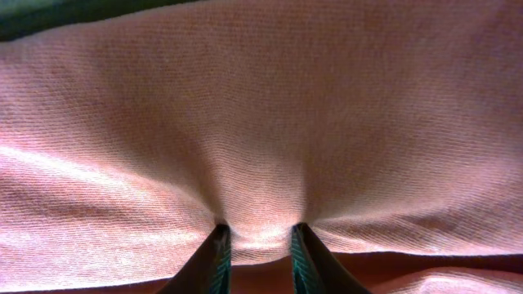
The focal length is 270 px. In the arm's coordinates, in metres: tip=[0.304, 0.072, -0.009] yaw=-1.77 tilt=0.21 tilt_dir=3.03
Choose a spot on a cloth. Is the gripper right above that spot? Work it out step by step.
Cloth: at (261, 107)
Spot straight below the gripper: (258, 241)
Gap right in the image ≈ 0.001 m
Gap up in the image ≈ 0.053 m
Image right, in the arm's axes = (cos(yaw), sin(yaw)) = (cos(-1.77), sin(-1.77)) = (-0.198, -0.980)
Image up, in the arm's axes = (-sin(yaw), cos(yaw)) = (0.980, -0.198)
Move = gap right · image right + gap up · image up = 0.001 · (-0.198, -0.980) + 0.053 · (0.980, -0.198) = (0.052, -0.011) m
New position = tip + move = (0.304, 0.072) + (0.052, -0.011) = (0.356, 0.061) m
Length of the move = √(0.052² + (-0.011)²) = 0.053 m
Lined up (within 0.02 m)? 0.053 ≥ 0.02, so no
